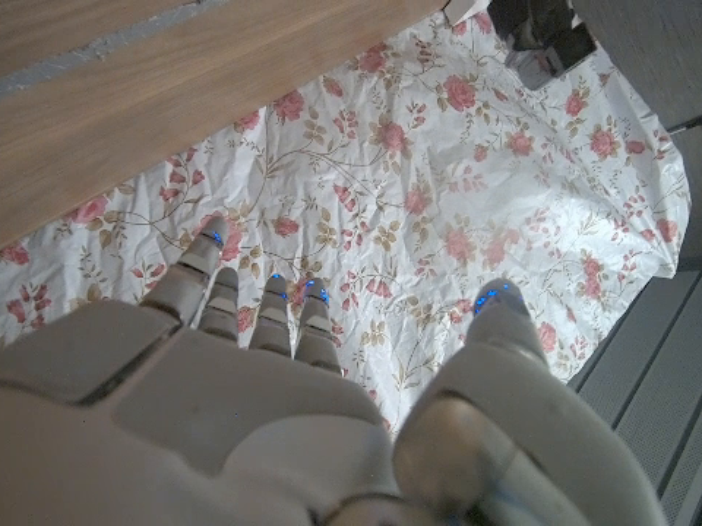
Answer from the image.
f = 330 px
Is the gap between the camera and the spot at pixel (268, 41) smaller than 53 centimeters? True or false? true
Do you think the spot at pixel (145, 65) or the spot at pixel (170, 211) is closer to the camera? the spot at pixel (145, 65)
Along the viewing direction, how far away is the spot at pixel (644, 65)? around 167.0 centimeters
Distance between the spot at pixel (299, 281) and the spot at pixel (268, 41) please around 33.2 centimeters
